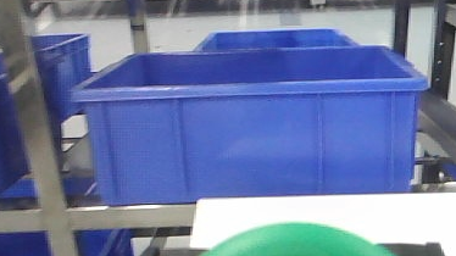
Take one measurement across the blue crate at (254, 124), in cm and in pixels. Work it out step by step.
True size ≈ 43.5 cm
Opposite edges: (89, 131), (415, 118)
Apparent size = sqrt((415 - 89)^2 + (131 - 118)^2) = 326 px
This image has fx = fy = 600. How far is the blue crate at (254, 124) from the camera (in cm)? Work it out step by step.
Depth = focal length * true size / apparent size = 600 * 43.5 / 326 = 80.1 cm
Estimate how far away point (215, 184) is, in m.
0.833
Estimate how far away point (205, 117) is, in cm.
79.8
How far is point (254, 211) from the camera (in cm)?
73.5
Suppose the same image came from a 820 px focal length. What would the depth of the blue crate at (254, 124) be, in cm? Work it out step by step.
Depth = focal length * true size / apparent size = 820 * 43.5 / 326 = 109.4 cm
